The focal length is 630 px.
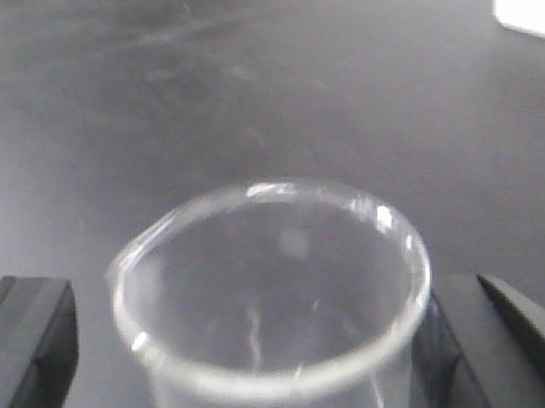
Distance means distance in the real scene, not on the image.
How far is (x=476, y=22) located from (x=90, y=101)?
267 millimetres

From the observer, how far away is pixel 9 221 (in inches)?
10.89

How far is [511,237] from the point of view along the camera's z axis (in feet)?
0.834

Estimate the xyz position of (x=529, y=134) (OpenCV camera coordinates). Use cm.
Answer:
(12.5, -3.4, 31.5)

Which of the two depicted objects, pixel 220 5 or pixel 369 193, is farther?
pixel 220 5

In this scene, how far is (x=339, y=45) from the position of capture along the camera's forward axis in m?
0.428

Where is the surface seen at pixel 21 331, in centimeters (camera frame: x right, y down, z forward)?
(-3.7, 1.9, 9.4)

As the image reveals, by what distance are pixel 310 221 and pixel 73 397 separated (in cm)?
9.0

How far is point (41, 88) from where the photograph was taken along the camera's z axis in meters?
0.399

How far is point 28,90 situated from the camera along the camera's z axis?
0.398 metres

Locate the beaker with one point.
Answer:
(275, 315)

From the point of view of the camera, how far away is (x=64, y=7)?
21.59 inches

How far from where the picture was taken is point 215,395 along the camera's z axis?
0.414ft

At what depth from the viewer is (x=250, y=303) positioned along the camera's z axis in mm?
170

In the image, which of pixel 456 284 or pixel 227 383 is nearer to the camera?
pixel 456 284

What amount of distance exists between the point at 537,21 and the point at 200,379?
322mm

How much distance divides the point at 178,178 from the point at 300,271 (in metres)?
0.143

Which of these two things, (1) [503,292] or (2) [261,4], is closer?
(1) [503,292]
